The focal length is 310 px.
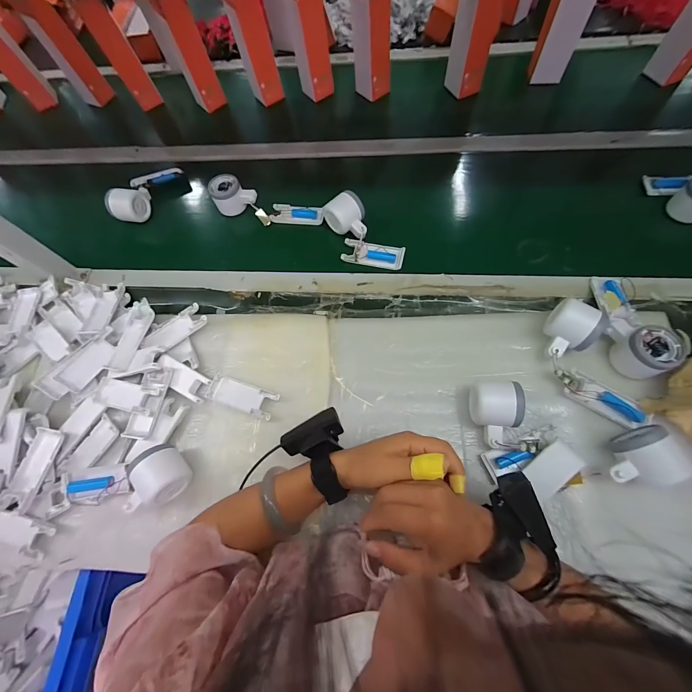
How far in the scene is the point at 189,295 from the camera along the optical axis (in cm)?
54.3

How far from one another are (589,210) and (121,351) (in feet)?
3.912

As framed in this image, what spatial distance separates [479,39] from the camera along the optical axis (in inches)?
24.04

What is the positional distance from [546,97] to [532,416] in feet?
2.450

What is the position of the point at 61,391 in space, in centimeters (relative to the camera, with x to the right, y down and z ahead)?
(-42.2, 6.7, 47.3)

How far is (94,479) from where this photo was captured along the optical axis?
0.421 meters

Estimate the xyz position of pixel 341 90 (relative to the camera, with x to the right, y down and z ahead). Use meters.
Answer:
(-0.012, -0.691, 0.848)

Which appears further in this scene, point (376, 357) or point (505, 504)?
point (376, 357)

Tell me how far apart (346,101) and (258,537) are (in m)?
1.023

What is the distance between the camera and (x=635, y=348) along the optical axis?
38.8 centimetres

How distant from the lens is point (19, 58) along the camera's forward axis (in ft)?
2.554

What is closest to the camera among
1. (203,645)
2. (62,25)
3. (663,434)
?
(203,645)

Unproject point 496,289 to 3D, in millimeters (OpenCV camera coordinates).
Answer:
(241, -91, 499)

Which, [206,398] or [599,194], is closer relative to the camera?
[206,398]

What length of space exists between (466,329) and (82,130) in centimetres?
129.9

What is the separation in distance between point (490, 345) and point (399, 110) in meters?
0.822

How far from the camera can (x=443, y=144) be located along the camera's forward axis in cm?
64.6

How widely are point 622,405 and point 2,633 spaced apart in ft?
2.754

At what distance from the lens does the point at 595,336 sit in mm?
398

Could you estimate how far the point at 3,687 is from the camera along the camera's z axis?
1.316ft

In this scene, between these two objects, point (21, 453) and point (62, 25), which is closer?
point (21, 453)

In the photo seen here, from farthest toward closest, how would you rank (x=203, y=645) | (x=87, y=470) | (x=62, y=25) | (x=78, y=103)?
(x=78, y=103)
(x=62, y=25)
(x=87, y=470)
(x=203, y=645)

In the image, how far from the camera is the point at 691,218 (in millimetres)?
512
